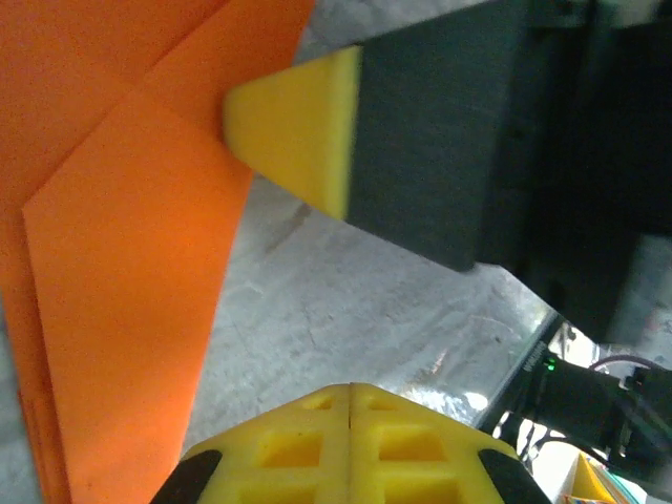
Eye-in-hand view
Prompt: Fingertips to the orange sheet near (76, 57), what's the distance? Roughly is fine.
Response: 4 inches.

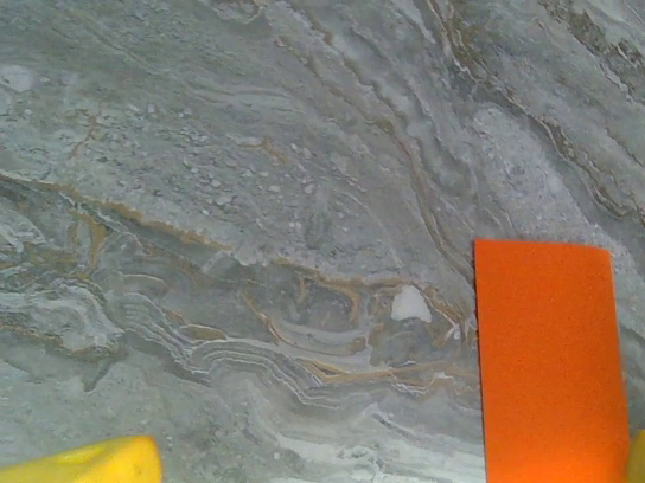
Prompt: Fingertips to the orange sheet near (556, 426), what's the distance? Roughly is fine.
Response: 7 inches.

